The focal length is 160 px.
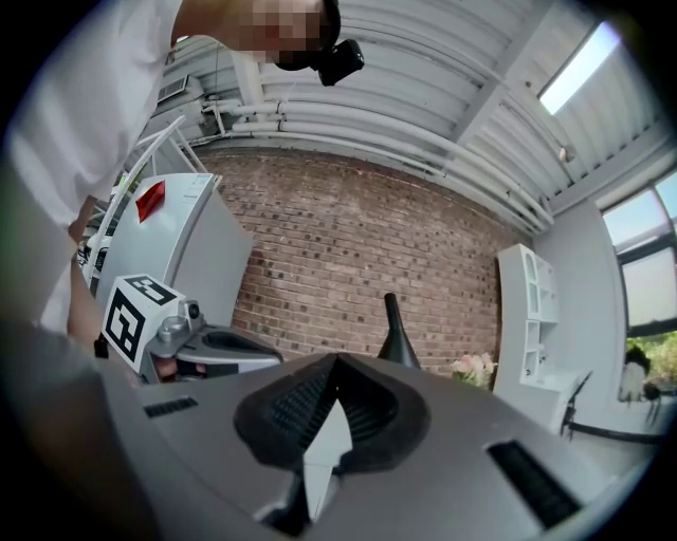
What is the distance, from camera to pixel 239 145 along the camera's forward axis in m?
1.272

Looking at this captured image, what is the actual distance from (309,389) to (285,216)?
118.8 centimetres

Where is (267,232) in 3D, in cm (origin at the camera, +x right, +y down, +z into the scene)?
(-51.3, -26.8, 105.0)

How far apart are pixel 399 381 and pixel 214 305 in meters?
0.854

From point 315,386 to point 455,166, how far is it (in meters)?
1.823

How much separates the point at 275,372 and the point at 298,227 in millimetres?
1104

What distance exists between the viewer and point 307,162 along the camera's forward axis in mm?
1265

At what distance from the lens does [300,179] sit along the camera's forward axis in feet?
3.946

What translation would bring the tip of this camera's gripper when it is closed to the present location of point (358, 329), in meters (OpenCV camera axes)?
(0.119, 0.312, 0.856)

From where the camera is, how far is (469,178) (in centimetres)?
118.4

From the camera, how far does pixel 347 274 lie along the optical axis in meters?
1.041

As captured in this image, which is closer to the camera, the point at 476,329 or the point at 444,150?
the point at 476,329

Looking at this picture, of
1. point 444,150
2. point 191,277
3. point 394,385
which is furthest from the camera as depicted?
point 444,150

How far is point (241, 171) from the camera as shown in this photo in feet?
3.876

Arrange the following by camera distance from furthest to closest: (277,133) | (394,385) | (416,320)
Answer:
(277,133) > (416,320) > (394,385)

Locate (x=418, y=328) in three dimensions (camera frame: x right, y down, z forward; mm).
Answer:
(542, 396, 1009)

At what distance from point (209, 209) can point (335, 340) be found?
0.925 m

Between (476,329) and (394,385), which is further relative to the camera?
(476,329)

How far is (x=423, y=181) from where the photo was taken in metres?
1.390

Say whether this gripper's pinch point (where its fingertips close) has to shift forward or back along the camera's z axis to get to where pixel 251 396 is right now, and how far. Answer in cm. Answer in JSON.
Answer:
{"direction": "back", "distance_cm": 5.8}

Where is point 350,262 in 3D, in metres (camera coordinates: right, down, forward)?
(0.070, -0.056, 1.063)

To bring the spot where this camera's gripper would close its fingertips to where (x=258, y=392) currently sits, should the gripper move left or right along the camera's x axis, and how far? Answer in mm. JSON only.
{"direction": "left", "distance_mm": 27}

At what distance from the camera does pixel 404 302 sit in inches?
40.97

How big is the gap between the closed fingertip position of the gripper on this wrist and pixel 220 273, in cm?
78.2

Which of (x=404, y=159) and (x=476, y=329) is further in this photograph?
(x=404, y=159)

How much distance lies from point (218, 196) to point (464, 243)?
1800 mm

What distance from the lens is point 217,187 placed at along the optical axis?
1.119 m
